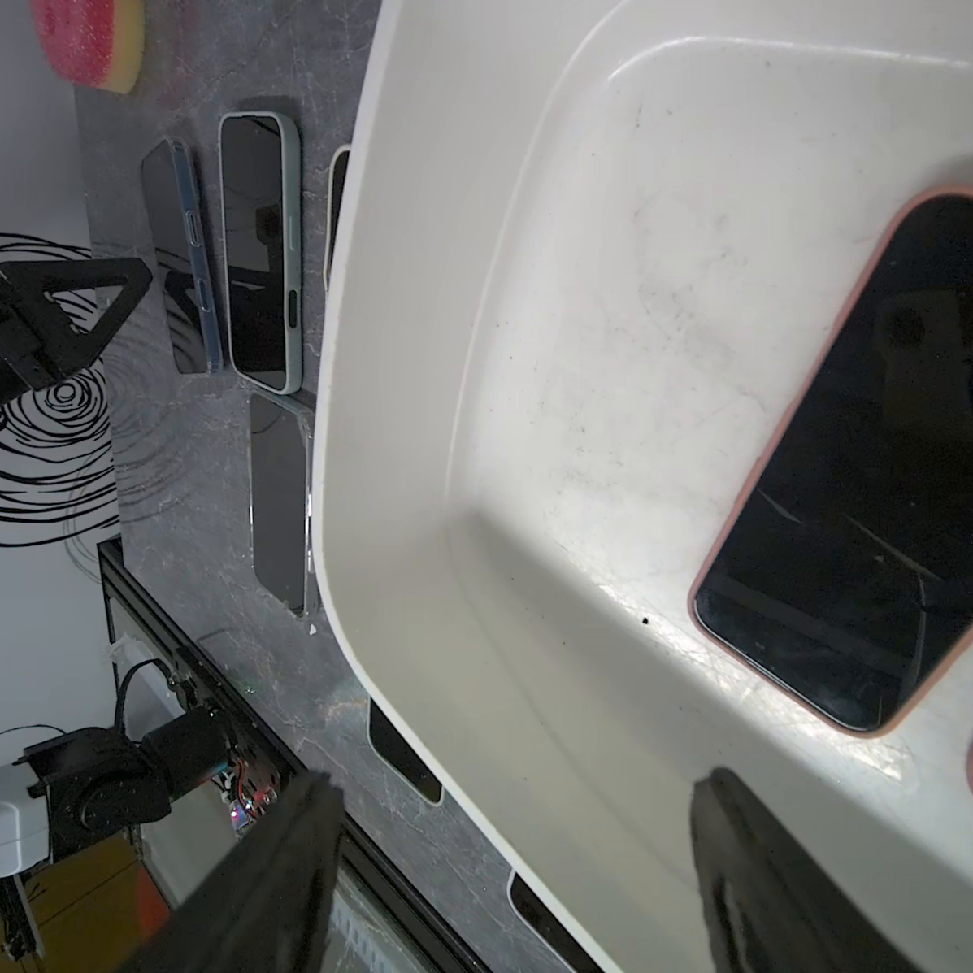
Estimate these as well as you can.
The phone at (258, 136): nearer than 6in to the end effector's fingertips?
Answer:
No.
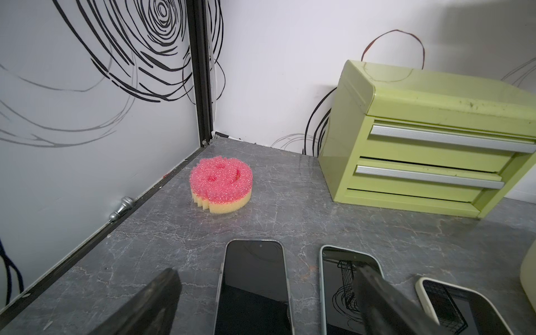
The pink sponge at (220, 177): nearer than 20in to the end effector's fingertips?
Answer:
Yes.
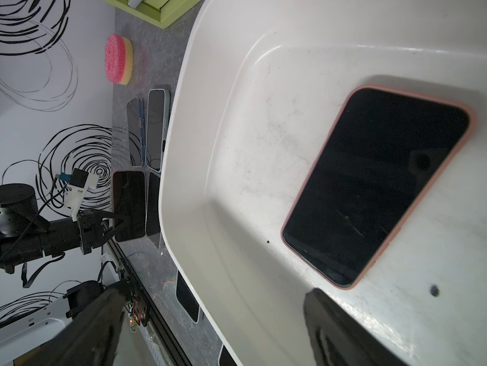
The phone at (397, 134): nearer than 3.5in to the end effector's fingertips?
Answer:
No.
